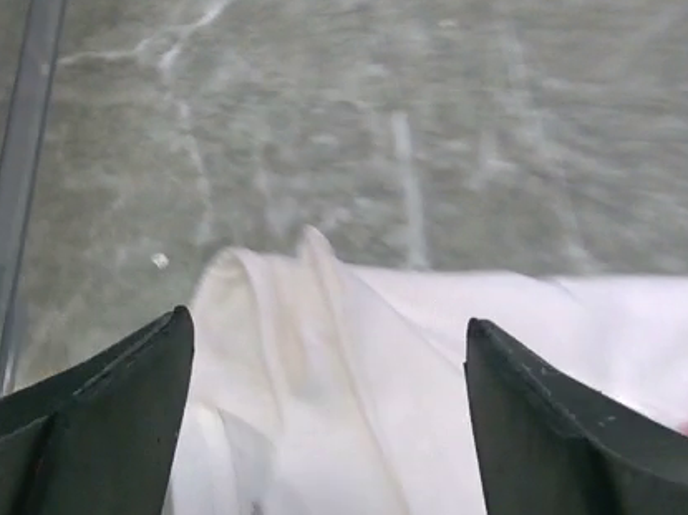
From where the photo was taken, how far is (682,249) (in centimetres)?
44.3

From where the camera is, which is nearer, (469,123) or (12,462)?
(12,462)

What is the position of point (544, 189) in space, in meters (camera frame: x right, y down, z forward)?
(0.131, -0.045, 0.422)

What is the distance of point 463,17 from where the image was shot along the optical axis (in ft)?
1.454

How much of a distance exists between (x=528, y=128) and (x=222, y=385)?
261 millimetres

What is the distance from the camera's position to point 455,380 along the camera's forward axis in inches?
13.88

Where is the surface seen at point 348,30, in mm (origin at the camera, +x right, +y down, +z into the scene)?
(3, -144, 411)

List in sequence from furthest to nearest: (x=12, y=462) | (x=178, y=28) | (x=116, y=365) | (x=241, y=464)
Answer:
(x=178, y=28), (x=241, y=464), (x=116, y=365), (x=12, y=462)

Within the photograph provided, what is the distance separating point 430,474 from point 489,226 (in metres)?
0.154

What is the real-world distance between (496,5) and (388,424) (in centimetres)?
30.2

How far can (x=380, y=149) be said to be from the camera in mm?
394

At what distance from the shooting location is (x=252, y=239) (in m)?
0.354

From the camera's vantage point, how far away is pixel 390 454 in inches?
13.13

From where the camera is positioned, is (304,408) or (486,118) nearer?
(304,408)

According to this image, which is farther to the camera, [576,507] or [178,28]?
[178,28]

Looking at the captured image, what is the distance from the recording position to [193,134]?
361 mm

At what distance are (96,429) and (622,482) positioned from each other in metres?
0.073

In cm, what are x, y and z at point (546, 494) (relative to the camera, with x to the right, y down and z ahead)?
(2.8, 3.2, 8.8)

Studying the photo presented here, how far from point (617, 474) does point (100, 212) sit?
312mm

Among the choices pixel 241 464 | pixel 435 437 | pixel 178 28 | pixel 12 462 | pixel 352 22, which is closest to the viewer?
pixel 12 462

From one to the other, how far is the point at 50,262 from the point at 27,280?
0.045 feet

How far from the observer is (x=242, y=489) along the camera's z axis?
31.2cm

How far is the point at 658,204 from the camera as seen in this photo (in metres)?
0.449
